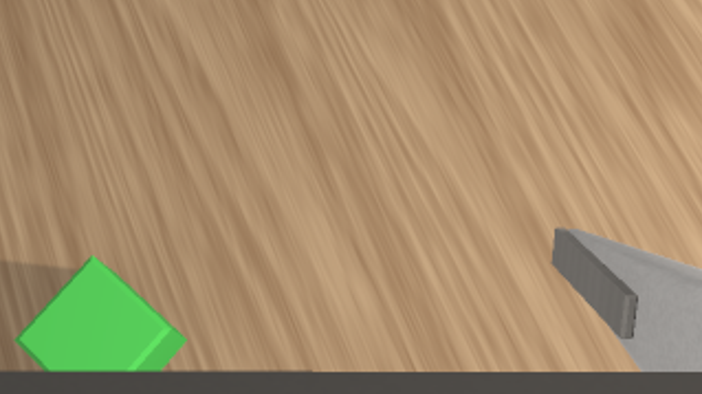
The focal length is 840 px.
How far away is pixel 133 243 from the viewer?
0.789 feet

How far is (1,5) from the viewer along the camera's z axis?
0.852 feet

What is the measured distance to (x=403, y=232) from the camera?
0.244 m

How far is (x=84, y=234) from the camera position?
0.789 feet

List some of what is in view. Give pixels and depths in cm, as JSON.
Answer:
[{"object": "block", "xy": [100, 326], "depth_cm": 20.6}]

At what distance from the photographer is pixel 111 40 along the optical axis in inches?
10.13

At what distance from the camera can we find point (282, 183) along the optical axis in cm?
24.7
